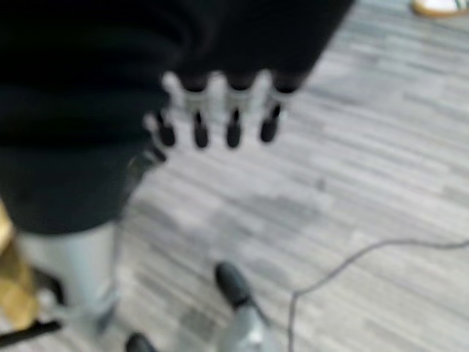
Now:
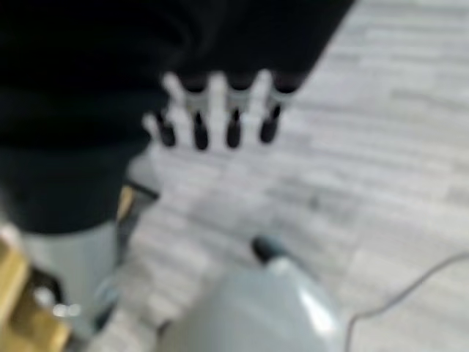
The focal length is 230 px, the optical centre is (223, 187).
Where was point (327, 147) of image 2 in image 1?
[339, 135]
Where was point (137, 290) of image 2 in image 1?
[134, 247]
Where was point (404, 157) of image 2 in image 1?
[408, 153]
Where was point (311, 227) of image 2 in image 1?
[315, 206]
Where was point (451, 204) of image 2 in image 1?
[444, 200]
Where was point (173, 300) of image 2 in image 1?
[171, 260]
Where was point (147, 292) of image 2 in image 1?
[145, 250]
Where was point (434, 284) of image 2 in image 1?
[421, 268]
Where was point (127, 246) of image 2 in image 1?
[128, 203]
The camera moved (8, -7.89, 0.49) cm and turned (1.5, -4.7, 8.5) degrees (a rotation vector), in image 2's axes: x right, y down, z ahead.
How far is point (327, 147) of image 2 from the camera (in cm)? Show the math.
Match in image 1: (339, 135)
Lens distortion: small
With the camera's turn undone = (339, 135) rotated by (-1.5, 4.7, -8.5) degrees = (354, 120)
Parallax in x = 354 − 327 = 27 px
Pixels from centre = 354 − 223 = 131 px
Depth = (focal length × move right − pixels from centre × move ahead) ÷ parallax = (230 × 8 − 131 × 0.49) ÷ 27 = (1840 − 64.19) ÷ 27 = 1775.81 ÷ 27 = 65.8 cm
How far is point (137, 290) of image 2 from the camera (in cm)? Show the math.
Match in image 1: (134, 247)
Lens distortion: small
With the camera's turn undone = (134, 247) rotated by (-1.5, 4.7, -8.5) degrees = (164, 263)
Parallax in x = 164 − 137 = 27 px
Pixels from centre = 164 − 223 = -59 px
Depth = (focal length × move right − pixels from centre × move ahead) ÷ parallax = (230 × 8 − (-59) × 0.49) ÷ 27 = (1840 − (-28.91)) ÷ 27 = 1868.91 ÷ 27 = 69.2 cm
